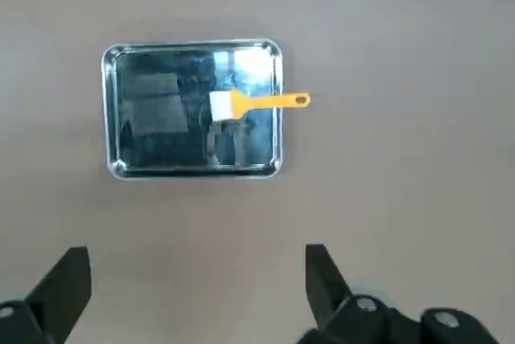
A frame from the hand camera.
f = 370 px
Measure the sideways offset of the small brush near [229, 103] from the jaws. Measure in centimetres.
right 2.0

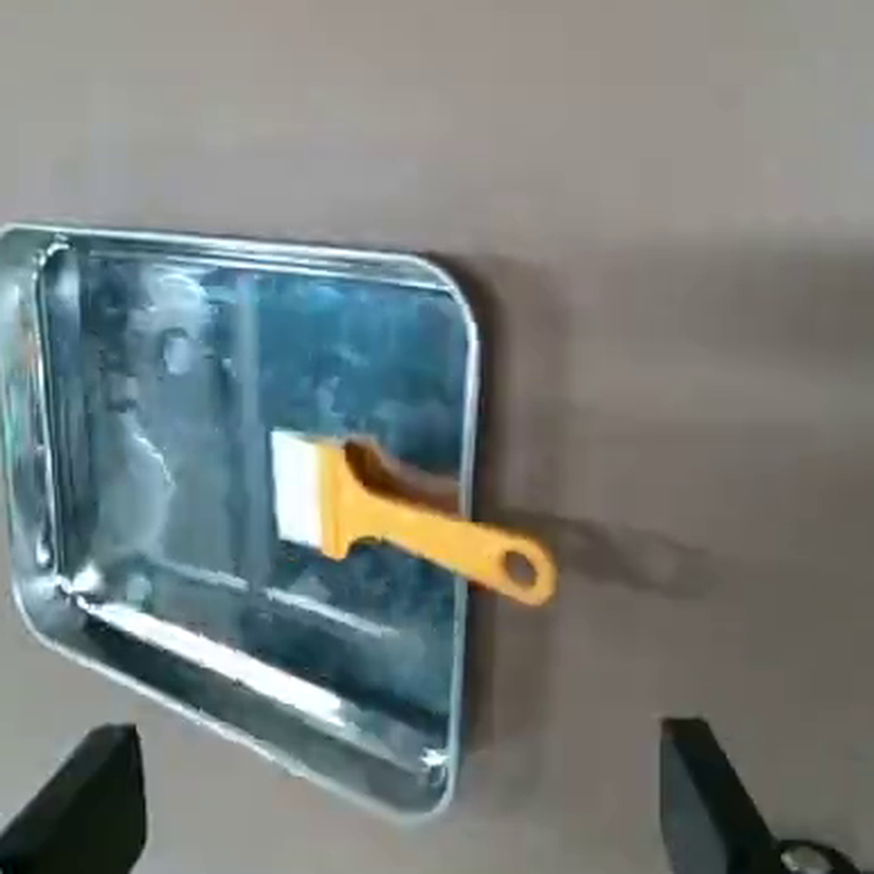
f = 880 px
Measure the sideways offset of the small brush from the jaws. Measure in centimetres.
left 3.9

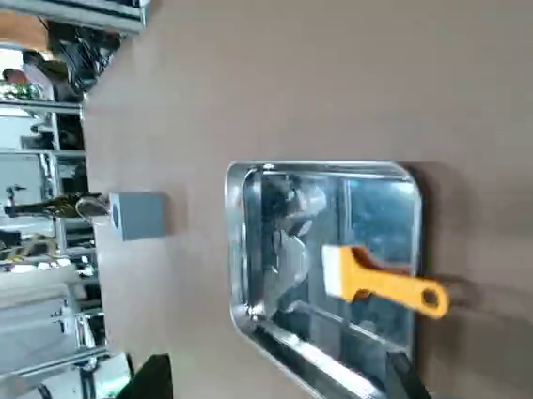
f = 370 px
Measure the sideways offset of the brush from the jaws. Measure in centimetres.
right 4.7

